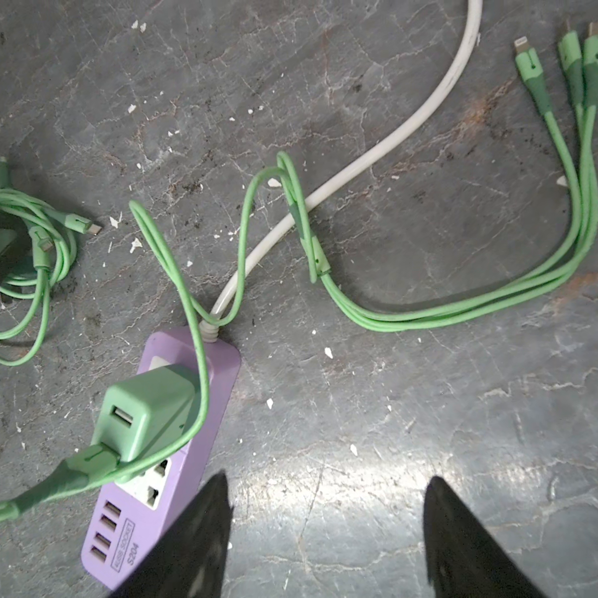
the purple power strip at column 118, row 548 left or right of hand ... Left.
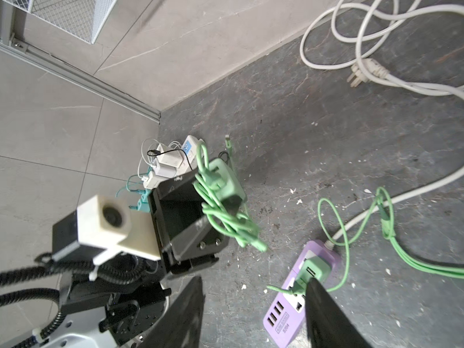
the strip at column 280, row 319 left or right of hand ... Right.
